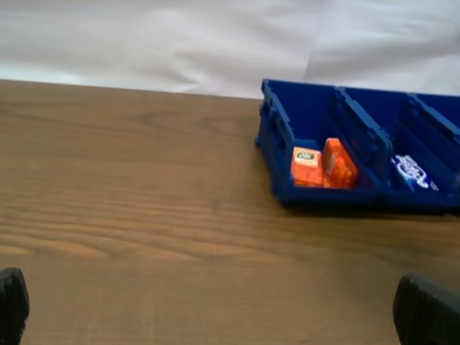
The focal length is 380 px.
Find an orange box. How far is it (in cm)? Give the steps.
Location: (340, 170)
Endpoints: (340, 143), (340, 187)
Size in pixels = 187 - 143 = 44 px
Actual size: about 4.8 cm
Distance from the camera = focal length * actual size / size in pixels = 380 * 4.8 / 44 = 41.5 cm
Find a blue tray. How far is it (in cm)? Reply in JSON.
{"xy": [364, 122], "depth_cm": 39.9}
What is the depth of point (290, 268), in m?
0.324
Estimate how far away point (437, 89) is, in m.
0.622
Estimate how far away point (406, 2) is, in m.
0.541
